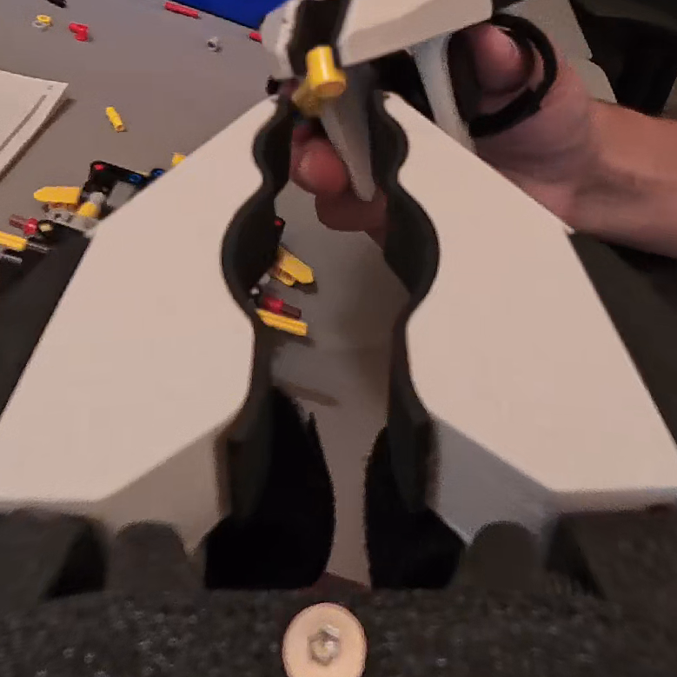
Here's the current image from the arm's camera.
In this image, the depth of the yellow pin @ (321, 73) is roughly 12.7 centimeters.
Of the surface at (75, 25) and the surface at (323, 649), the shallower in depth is the surface at (323, 649).
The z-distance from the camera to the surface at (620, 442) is 7.3 centimeters.
